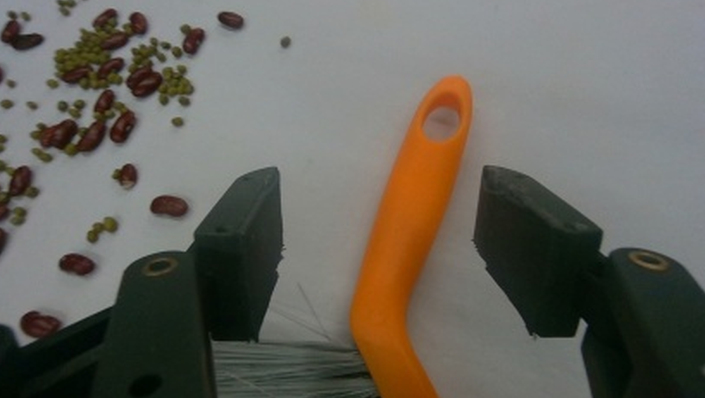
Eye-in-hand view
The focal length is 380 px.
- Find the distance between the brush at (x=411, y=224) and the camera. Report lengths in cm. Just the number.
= 13.7
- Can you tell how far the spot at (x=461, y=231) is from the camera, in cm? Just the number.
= 14.8
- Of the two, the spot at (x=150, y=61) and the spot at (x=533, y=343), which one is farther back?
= spot at (x=150, y=61)
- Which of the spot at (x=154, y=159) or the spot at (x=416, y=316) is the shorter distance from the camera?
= spot at (x=416, y=316)
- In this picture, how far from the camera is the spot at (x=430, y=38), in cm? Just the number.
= 18.8
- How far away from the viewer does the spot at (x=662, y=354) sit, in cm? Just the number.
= 4.9
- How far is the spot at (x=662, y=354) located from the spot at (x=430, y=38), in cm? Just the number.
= 17.2
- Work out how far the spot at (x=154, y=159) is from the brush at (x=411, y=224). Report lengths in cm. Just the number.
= 12.2
